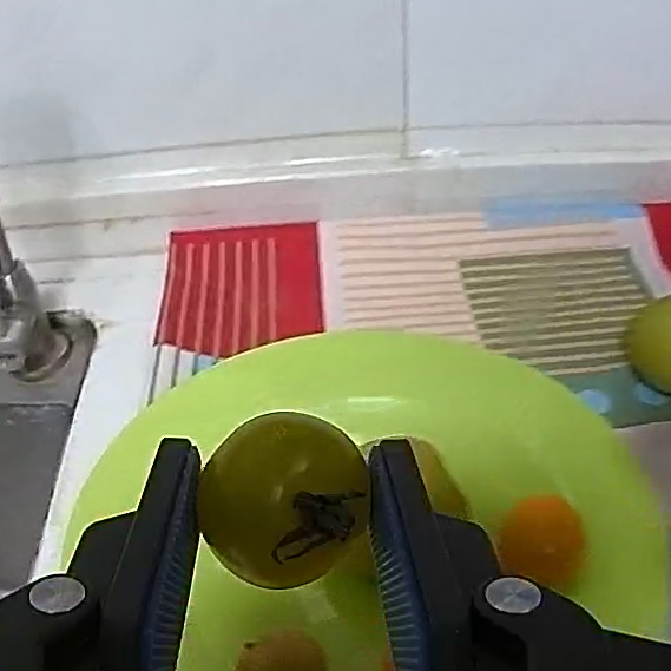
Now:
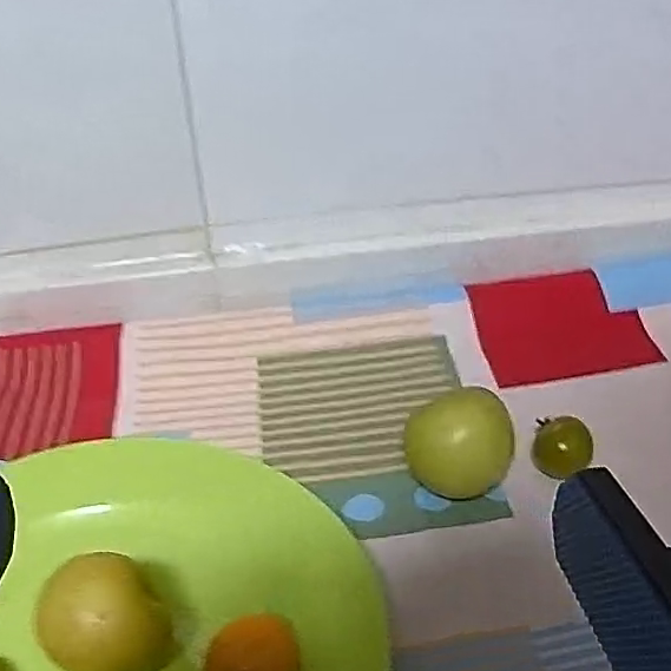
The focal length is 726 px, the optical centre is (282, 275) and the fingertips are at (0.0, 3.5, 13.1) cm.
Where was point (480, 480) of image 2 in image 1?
out of view
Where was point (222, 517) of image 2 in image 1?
[481, 409]
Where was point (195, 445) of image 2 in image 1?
[429, 339]
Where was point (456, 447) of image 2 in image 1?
out of view
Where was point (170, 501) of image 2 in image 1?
[431, 393]
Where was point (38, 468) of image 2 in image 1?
[269, 361]
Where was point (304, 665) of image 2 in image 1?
[587, 547]
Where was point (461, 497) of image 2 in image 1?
out of view
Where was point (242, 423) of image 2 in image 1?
[456, 321]
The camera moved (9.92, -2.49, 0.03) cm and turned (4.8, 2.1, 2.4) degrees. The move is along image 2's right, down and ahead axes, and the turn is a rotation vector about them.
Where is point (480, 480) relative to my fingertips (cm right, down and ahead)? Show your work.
Match in image 1: out of view, so can't triangulate
Depth by eye ≈ 29.5 cm
Right of the camera ≈ 8.5 cm
Down from the camera ≈ 8.8 cm
Offset = (right, down, depth) - fingertips = (8.5, 8.8, 29.5) - (0.0, 3.5, 13.1) = (8.5, 5.3, 16.4) cm
Between the fingers? no
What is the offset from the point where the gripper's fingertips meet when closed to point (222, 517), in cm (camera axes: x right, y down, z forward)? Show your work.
Match in image 1: (481, 409)
Lens distortion: small
Without the rotation = (481, 409) rotated by (-4.8, -2.1, -2.4) degrees = (463, 463)
Disparity in x = 463 - 222 = 241 px
Pixels from centre = 463 - 282 = 181 px
Depth = (focal length × move right - pixels from centre × move ahead) / disparity = (726 × 9.92 - 181 × 0.03) / 241 = (7201.92 - 5.43) / 241 = 7196.49 / 241 = 29.9 cm
Right of the camera ≈ -2.6 cm
Down from the camera ≈ 10.3 cm
Offset = (right, down, depth) - fingertips = (-2.6, 10.3, 29.9) - (0.0, 3.5, 13.1) = (-2.6, 6.8, 16.8) cm
Between the fingers? no
